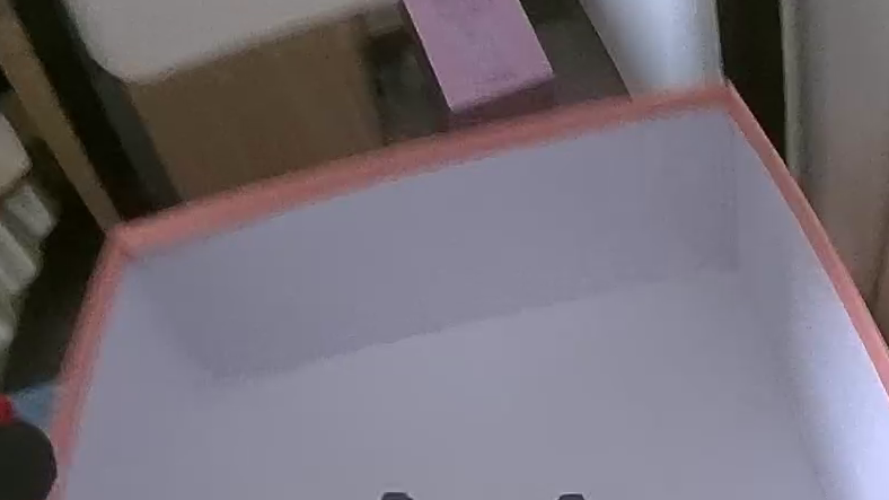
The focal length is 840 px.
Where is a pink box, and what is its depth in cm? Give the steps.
Pixel: (474, 31)
Edges: (429, 65), (530, 23)
Size in pixels = √((530 - 429)² + (65 - 23)²) = 109 px
True size ≈ 15.8 cm
Distance from the camera = focal length · true size / size in pixels = 840 · 15.8 / 109 = 121.8 cm
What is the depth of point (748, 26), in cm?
38.3
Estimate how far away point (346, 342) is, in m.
0.44
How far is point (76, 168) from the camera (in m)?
1.00
